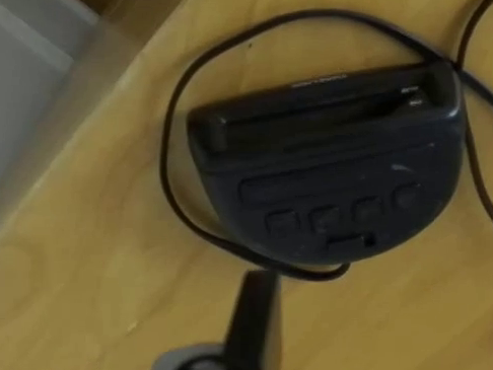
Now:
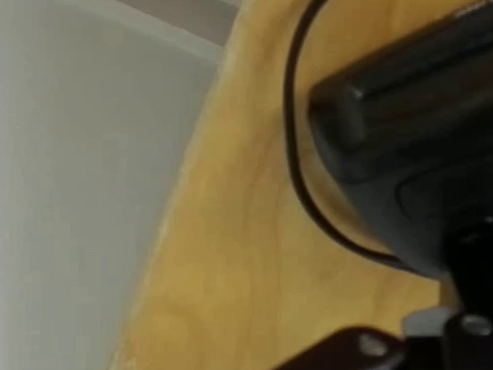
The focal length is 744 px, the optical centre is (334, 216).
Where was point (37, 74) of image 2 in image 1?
out of view
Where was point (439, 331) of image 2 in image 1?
on the gripper
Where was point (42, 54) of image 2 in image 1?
out of view
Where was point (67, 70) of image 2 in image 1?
out of view
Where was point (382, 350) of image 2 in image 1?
on the gripper
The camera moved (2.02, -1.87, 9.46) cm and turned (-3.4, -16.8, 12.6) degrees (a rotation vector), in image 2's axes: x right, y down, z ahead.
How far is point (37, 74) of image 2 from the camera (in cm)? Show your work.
Same point in image 1: out of view, so can't triangulate
Depth: about 61.4 cm
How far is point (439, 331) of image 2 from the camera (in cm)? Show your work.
Same point in image 1: it moves with the camera, so can't triangulate
Depth: about 12.9 cm
